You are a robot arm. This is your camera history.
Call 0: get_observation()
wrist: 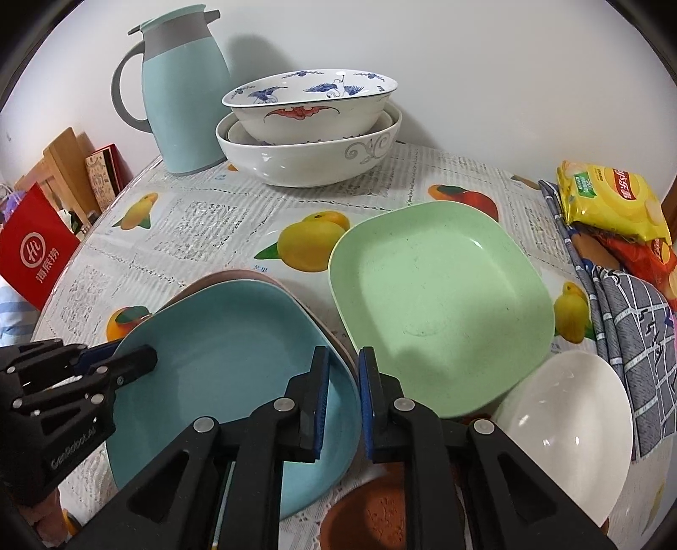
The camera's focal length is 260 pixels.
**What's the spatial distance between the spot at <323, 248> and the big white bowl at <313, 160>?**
Around 7.1 cm, point to point.

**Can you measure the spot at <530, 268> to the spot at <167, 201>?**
Somewhere around 37.3 cm.

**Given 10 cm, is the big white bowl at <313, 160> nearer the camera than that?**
No

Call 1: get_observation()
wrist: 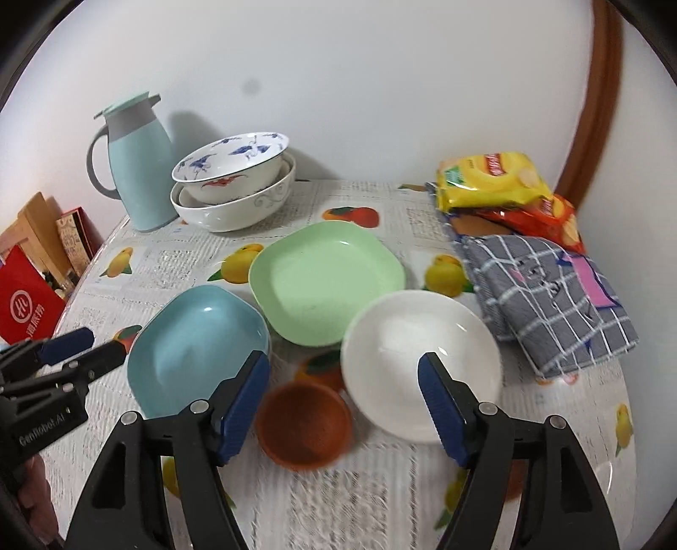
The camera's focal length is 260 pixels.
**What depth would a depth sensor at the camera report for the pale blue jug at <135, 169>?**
I'd say 27.8 cm.

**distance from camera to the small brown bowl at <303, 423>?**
Estimated at 18.9 cm.

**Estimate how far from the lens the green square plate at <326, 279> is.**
Its depth is about 29.0 cm.

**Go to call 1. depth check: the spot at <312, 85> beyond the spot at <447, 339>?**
Yes

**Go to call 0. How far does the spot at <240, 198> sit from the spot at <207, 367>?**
Looks like 17.6 cm.

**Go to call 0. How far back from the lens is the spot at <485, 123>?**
The depth is 26.7 cm.

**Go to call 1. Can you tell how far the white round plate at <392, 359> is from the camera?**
The camera is 22.6 cm from the white round plate at <392, 359>.

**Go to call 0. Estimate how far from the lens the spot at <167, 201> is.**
About 25.0 cm.

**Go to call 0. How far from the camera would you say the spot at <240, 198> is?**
Estimated at 24.2 cm.

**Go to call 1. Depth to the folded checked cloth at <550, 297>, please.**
Depth: 24.6 cm.

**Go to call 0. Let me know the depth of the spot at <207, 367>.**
About 13.9 cm from the camera.

